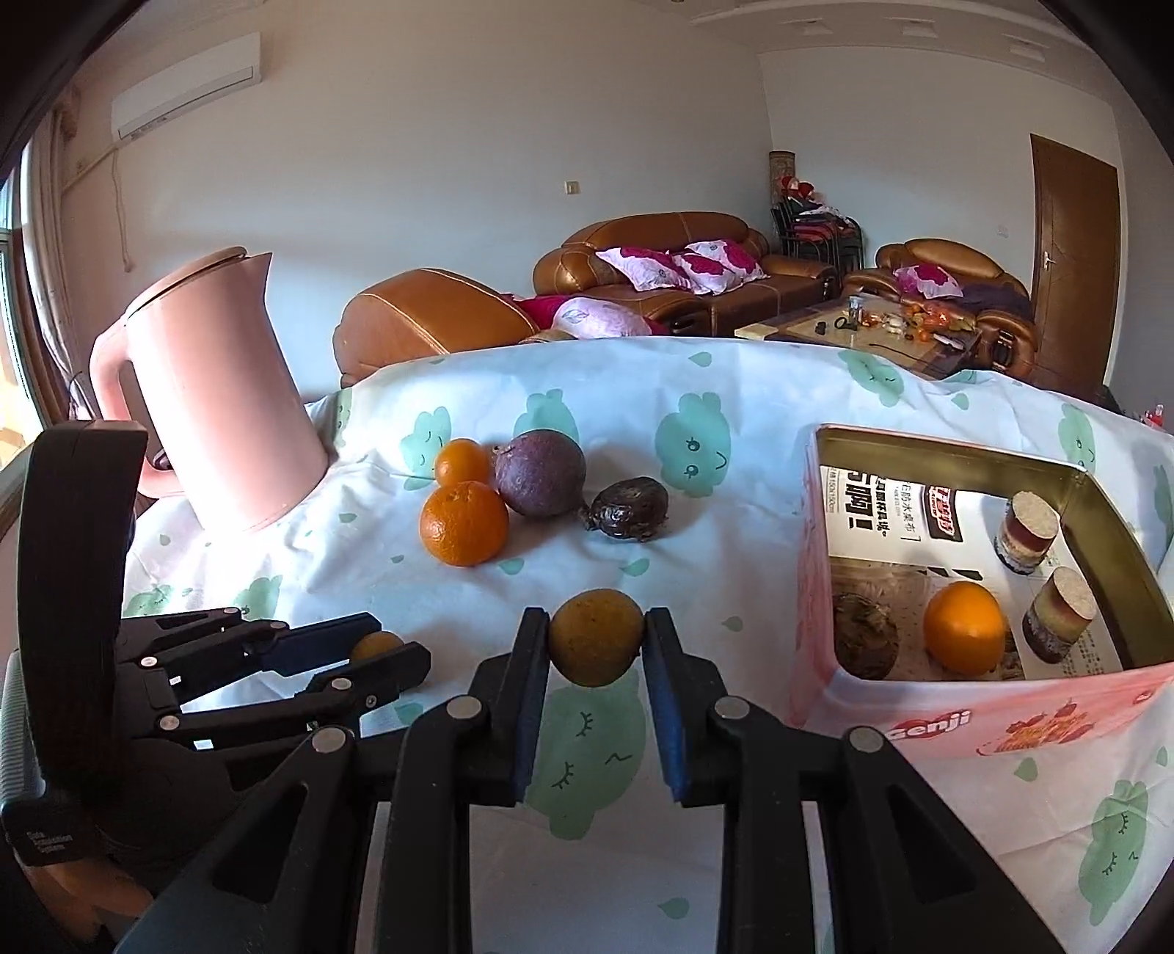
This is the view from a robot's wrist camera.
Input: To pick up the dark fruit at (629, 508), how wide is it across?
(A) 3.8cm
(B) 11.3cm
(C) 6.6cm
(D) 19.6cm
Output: A
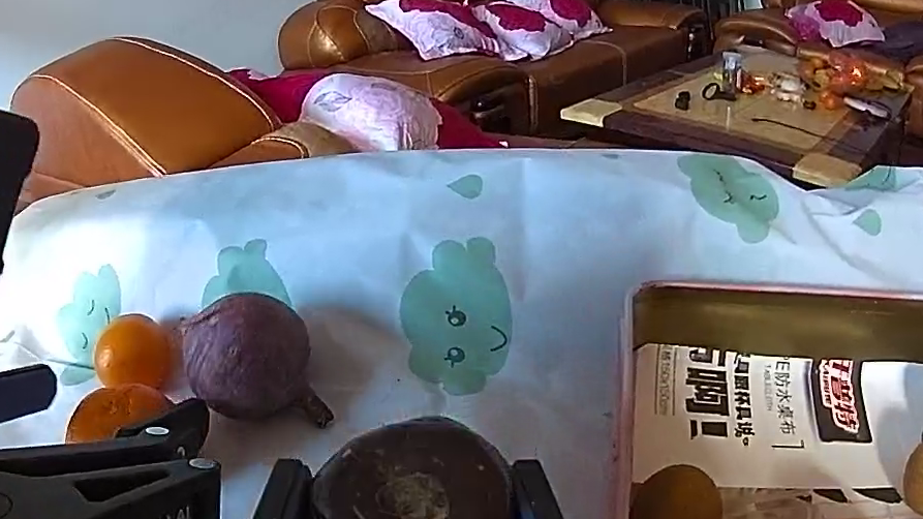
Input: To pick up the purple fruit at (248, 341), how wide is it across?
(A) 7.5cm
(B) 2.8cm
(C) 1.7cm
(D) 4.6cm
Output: D
